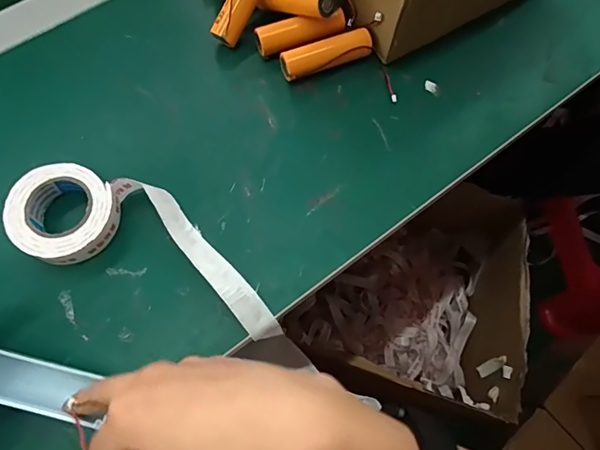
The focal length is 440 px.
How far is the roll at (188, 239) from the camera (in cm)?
29.2
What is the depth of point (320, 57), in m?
0.34
